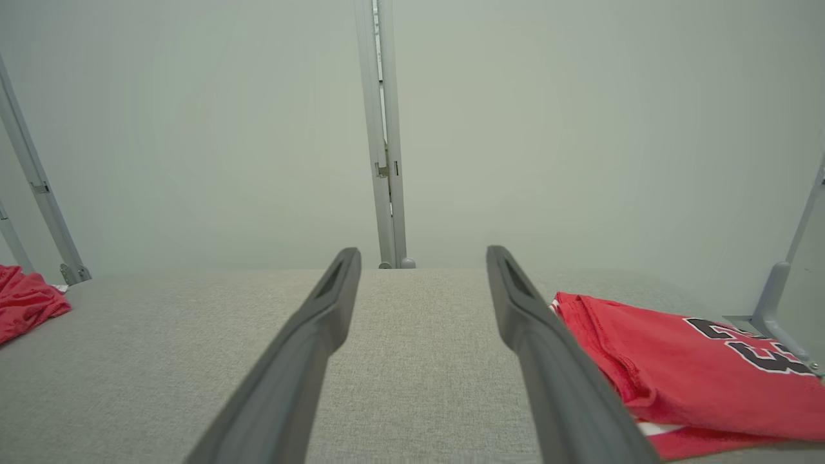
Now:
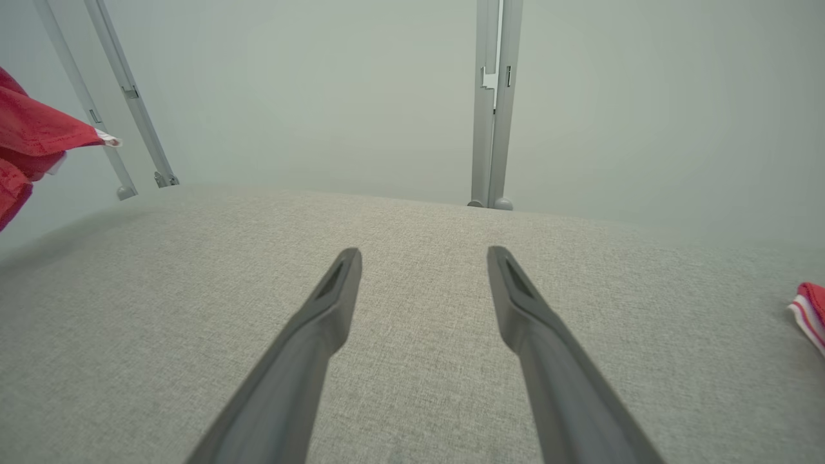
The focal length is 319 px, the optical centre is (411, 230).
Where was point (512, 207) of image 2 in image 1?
[415, 265]
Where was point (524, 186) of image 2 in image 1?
[420, 248]
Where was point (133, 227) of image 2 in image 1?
[77, 318]
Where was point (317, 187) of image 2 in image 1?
[241, 265]
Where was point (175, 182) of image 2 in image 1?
[85, 272]
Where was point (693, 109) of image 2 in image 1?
[521, 185]
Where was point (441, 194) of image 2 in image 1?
hidden
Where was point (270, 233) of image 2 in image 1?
[210, 308]
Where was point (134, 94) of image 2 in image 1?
[44, 189]
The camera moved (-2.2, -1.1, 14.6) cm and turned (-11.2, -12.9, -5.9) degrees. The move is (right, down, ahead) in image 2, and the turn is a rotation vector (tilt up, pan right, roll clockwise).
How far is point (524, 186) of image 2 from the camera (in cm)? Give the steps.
Match in image 1: (420, 248)
Lens distortion: small
With the camera's turn undone = (420, 248) rotated by (11.2, 12.9, 5.9) degrees = (495, 189)
Parallax in x = 495 - 524 = -29 px
Pixels from centre = 495 - 411 = 84 px
Depth = (focal length * move right - pixels from centre * move ahead) / parallax = (319 * (-2.2) - 84 * 14.6) / (-29) = (-701.8 - 1226.4) / (-29) = -1928.2 / (-29) = 66.5 cm
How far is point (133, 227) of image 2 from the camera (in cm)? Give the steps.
Match in image 1: (77, 318)
Lens distortion: too large to triangulate
Depth ≈ 39.2 cm
